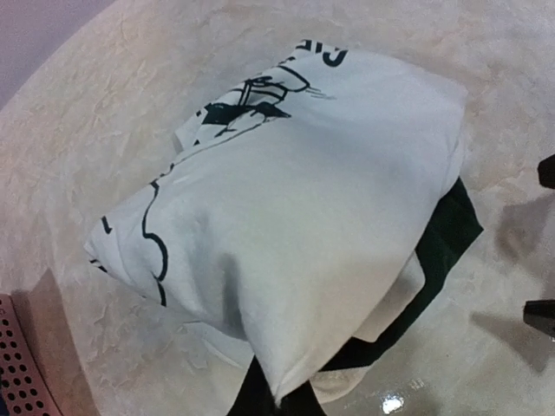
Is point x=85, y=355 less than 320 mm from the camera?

Yes.

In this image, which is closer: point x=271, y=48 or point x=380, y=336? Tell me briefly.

I'd say point x=380, y=336.

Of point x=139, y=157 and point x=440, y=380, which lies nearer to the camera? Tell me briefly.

The nearer one is point x=440, y=380.

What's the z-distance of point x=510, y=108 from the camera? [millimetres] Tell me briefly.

Approximately 182 mm.

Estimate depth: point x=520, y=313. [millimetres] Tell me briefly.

149 mm.

